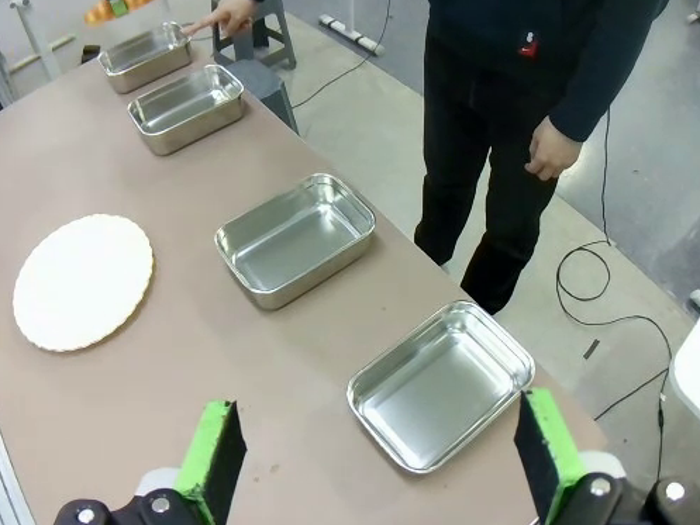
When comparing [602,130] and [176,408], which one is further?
[602,130]

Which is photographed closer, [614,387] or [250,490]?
[250,490]

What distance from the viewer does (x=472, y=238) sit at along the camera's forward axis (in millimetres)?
1812

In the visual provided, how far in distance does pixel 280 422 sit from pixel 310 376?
0.064m

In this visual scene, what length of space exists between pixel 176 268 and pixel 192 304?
0.215 feet

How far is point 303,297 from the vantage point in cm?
63.3

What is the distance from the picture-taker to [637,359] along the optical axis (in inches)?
58.94

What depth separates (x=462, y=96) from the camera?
3.138 ft

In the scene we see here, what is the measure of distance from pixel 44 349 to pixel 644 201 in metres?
2.149

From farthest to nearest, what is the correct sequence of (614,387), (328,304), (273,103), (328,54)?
(328,54)
(273,103)
(614,387)
(328,304)

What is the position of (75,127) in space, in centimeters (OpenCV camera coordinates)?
(-52.5, -26.0, 85.7)

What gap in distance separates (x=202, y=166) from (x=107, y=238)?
190 mm

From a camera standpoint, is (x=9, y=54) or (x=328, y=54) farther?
(x=9, y=54)

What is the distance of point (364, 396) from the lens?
0.537 m

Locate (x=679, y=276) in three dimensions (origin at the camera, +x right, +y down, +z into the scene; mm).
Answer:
(1267, 52, 1680)

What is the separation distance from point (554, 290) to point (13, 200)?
5.232ft

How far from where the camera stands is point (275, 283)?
64.3 centimetres

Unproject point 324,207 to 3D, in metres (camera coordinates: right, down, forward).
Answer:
(-0.035, -0.075, 0.693)

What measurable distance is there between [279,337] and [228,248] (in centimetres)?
13.6

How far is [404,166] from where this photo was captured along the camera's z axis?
203.9 centimetres

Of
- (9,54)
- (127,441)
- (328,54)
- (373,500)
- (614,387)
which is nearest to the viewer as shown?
(373,500)

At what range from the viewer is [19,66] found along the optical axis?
8.411 feet

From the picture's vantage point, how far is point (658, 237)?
1.793 m
